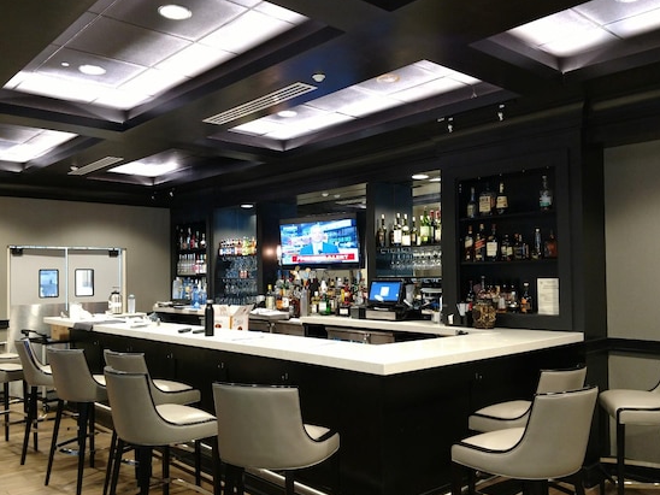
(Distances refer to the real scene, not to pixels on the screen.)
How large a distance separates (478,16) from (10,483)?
4422 mm

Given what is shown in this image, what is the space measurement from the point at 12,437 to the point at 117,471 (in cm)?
305

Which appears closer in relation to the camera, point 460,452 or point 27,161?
point 460,452

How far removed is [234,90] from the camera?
161 inches

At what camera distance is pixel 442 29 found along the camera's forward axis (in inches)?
122

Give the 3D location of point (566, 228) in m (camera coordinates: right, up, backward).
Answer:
(1.76, 0.14, -4.49)

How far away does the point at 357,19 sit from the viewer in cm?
295

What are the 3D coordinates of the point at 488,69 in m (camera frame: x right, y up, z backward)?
(0.98, 1.10, -3.73)

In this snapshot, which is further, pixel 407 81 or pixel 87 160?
pixel 87 160

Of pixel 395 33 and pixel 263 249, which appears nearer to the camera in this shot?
pixel 395 33

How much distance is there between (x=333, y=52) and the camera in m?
3.40

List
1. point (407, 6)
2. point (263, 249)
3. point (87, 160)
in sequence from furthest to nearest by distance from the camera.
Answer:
point (263, 249), point (87, 160), point (407, 6)

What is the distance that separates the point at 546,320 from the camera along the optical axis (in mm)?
4564

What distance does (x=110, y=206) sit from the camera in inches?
336

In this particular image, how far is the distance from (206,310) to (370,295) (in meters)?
2.22

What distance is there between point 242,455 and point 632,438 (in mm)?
3258

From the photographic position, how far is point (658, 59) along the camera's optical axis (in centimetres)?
363

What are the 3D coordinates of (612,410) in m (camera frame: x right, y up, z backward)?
(1.75, -1.01, -3.74)

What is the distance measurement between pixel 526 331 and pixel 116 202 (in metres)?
6.23

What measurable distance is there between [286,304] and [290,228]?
997 mm

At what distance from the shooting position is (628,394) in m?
3.92

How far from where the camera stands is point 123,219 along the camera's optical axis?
8648 millimetres

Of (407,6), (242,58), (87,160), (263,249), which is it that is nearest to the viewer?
(407,6)
